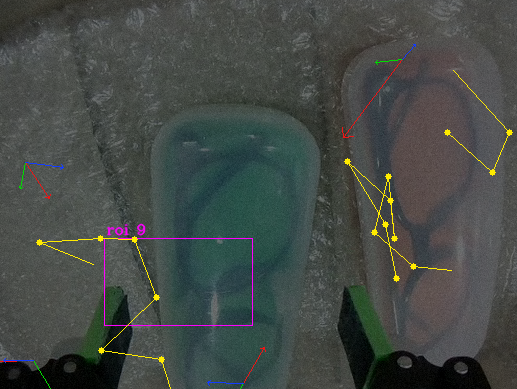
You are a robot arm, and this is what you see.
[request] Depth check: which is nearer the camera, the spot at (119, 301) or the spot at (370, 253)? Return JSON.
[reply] {"result": "spot at (119, 301)"}
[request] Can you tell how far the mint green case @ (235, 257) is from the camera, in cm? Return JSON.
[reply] {"result_cm": 14.8}
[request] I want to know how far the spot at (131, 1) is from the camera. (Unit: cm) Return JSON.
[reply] {"result_cm": 12.5}
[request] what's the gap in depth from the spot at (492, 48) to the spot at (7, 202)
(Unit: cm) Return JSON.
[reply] {"result_cm": 2.2}
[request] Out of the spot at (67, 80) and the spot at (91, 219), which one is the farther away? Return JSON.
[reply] {"result": "spot at (91, 219)"}
